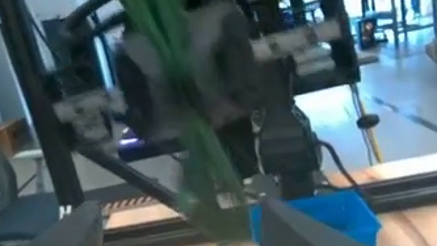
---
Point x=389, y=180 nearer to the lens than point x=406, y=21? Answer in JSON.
{"answer": true}
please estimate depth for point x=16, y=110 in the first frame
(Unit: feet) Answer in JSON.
{"answer_ft": 17.2}
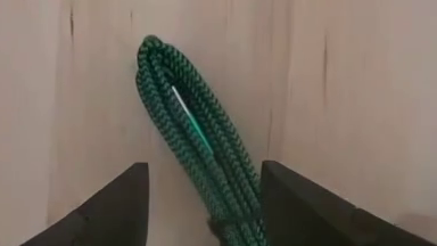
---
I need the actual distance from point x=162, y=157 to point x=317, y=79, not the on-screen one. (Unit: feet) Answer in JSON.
{"answer_ft": 0.2}
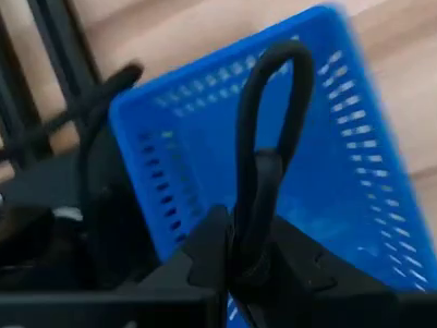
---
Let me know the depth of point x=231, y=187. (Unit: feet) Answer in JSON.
{"answer_ft": 0.7}
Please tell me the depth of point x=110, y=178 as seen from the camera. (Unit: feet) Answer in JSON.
{"answer_ft": 0.7}
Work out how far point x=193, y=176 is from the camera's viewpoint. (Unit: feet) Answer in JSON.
{"answer_ft": 0.7}
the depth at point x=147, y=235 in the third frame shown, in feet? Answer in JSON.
{"answer_ft": 0.7}
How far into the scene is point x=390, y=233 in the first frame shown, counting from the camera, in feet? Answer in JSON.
{"answer_ft": 2.1}
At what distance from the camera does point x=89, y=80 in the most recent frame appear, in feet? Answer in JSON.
{"answer_ft": 0.7}
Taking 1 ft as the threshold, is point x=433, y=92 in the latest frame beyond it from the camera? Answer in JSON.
{"answer": false}
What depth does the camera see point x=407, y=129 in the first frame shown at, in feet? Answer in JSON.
{"answer_ft": 11.5}
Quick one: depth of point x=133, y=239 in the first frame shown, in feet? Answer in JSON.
{"answer_ft": 2.3}
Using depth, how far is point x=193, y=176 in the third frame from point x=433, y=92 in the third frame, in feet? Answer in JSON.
{"answer_ft": 0.5}
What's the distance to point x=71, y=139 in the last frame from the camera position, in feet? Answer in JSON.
{"answer_ft": 0.8}
